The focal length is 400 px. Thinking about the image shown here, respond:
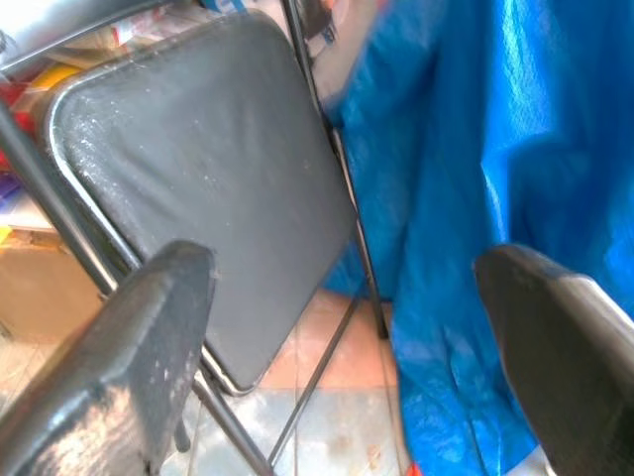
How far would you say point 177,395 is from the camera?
7.8 cm

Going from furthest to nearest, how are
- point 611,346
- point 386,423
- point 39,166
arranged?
point 386,423 → point 39,166 → point 611,346

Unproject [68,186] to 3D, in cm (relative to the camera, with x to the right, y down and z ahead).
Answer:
(-20.1, -3.7, 32.1)

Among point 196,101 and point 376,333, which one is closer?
point 196,101

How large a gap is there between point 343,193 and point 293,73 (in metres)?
0.198

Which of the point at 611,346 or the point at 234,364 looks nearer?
the point at 611,346

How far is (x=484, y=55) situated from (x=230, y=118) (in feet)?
0.943

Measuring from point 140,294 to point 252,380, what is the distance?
0.447m

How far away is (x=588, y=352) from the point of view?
6.3 cm

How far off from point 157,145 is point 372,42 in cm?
33.2

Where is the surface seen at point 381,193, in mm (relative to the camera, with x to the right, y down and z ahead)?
(108, -66, 677)

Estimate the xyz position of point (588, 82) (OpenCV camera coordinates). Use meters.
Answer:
(0.268, -0.149, 0.396)

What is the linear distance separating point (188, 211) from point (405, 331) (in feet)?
1.614

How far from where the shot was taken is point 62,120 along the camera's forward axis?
0.320 metres

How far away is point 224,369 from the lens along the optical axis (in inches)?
17.78

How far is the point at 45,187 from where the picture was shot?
1.007 feet

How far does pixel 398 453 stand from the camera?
0.739m

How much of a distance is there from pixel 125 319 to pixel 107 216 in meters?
0.321

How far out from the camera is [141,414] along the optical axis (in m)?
0.064

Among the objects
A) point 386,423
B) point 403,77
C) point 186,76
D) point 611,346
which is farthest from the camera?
point 386,423

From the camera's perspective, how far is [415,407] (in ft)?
2.504

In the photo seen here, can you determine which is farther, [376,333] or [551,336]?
[376,333]

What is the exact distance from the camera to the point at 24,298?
78.4cm
